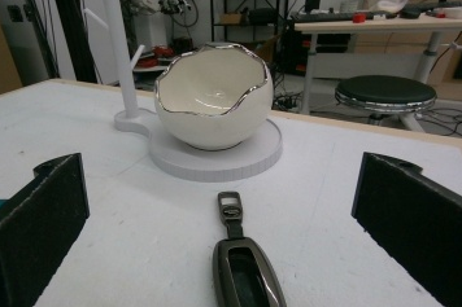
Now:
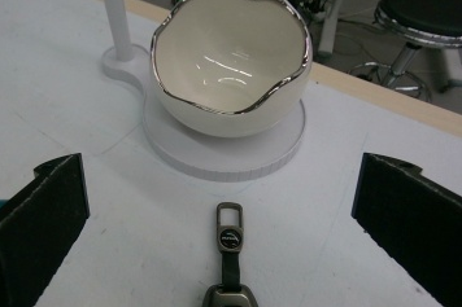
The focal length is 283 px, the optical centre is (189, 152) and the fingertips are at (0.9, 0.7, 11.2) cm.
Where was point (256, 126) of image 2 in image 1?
[239, 130]
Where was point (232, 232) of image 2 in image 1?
[233, 207]
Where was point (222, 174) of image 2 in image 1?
[219, 172]
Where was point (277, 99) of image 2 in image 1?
[249, 102]
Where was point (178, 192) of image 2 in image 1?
[184, 191]
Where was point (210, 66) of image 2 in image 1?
[199, 105]
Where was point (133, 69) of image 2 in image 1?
[140, 120]
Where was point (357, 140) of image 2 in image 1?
[327, 147]
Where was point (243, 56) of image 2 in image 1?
[220, 95]
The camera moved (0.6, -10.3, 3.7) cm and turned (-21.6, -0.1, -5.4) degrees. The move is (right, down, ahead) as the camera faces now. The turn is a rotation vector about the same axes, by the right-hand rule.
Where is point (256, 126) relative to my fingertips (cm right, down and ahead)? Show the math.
Same point in image 1: (239, 130)
Lens distortion: small
Corrected for the turn = (239, 130) rotated by (21.6, 0.1, 5.4) degrees = (252, 20)
Shift in y = 20 - 126 = -106 px
Pixels from centre = 20 - 152 = -132 px
Depth = (focal length · move down - pixels from centre · move ahead) / shift = (283 · (-10.3) - (-132) · 3.7) / (-106) = (-2914.9 - (-488.4)) / (-106) = -2426.5 / (-106) = 22.9 cm
Right of the camera = (x - centre x) · depth / focal length = (256 - 189) · 22.9 / 283 = 5.4 cm
Down from the camera = (y - centre y) · depth / focal length = (126 - 152) · 22.9 / 283 = -2.1 cm
Offset = (right, down, depth) - fingertips = (5.4, -2.1, 22.9) - (0.9, 0.7, 11.2) = (4.5, -2.8, 11.7) cm
Between the fingers? no
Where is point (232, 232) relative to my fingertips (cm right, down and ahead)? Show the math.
Same point in image 1: (233, 207)
Lens distortion: small
Corrected for the turn = (233, 207) rotated by (21.6, 0.1, 5.4) degrees = (233, 103)
Shift in y = 103 - 232 = -129 px
Pixels from centre = 103 - 152 = -49 px
Depth = (focal length · move down - pixels from centre · move ahead) / shift = (283 · (-10.3) - (-49) · 3.7) / (-129) = (-2914.9 - (-181.3)) / (-129) = -2733.6 / (-129) = 21.2 cm
Right of the camera = (x - centre x) · depth / focal length = (232 - 189) · 21.2 / 283 = 3.2 cm
Down from the camera = (y - centre y) · depth / focal length = (232 - 152) · 21.2 / 283 = 6.0 cm
Offset = (right, down, depth) - fingertips = (3.2, 6.0, 21.2) - (0.9, 0.7, 11.2) = (2.3, 5.3, 10.0) cm
Between the fingers? no
